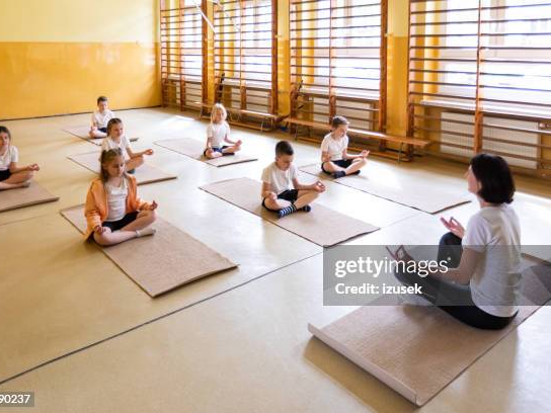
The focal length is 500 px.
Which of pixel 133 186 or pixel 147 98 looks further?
pixel 147 98

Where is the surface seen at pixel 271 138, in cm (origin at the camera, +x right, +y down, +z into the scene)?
(-5, -96, 704)

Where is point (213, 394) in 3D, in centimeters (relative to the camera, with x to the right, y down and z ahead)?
(-24, 71, 189)

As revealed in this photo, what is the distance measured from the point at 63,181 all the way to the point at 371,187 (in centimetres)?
294

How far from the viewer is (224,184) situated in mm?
4673

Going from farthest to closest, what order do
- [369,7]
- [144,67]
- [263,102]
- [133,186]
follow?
[144,67] → [263,102] → [369,7] → [133,186]

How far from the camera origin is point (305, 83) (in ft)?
23.4

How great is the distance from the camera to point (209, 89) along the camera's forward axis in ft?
30.0

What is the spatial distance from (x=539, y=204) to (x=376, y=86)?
9.43 ft

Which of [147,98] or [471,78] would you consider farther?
[147,98]

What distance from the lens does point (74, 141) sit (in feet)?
22.4

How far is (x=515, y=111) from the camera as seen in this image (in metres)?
4.98

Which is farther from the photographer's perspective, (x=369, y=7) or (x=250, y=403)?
(x=369, y=7)

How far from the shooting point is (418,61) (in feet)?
18.8

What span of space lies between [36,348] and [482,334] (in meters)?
1.96

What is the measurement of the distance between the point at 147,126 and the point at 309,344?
6488 millimetres

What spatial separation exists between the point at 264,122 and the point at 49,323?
19.2 ft

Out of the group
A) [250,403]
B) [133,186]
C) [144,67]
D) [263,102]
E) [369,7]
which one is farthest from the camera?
[144,67]

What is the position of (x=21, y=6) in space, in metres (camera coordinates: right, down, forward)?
(-4.31, -3.40, 8.43)

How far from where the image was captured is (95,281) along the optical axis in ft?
9.16

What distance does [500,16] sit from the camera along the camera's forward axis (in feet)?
16.6

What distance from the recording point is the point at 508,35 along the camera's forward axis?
16.2 ft

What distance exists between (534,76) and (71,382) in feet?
15.5
